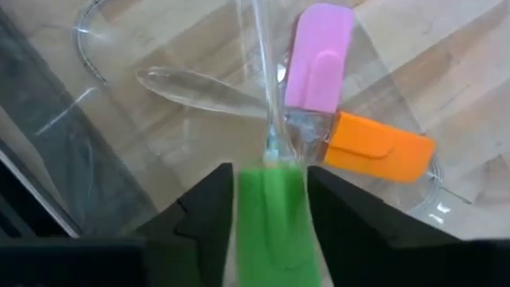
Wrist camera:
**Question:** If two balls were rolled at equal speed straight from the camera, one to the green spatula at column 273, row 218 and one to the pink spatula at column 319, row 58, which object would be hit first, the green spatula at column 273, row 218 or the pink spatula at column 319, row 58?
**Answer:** The green spatula

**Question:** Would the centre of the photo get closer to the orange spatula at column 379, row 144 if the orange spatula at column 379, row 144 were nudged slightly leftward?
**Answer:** Yes

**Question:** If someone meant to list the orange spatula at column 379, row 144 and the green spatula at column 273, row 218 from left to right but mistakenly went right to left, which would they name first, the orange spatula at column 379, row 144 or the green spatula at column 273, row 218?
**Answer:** The orange spatula

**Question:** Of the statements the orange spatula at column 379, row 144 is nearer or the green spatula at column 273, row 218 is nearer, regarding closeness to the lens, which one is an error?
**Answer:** The orange spatula is nearer

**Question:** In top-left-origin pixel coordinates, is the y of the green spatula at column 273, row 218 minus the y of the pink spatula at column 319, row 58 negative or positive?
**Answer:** Positive

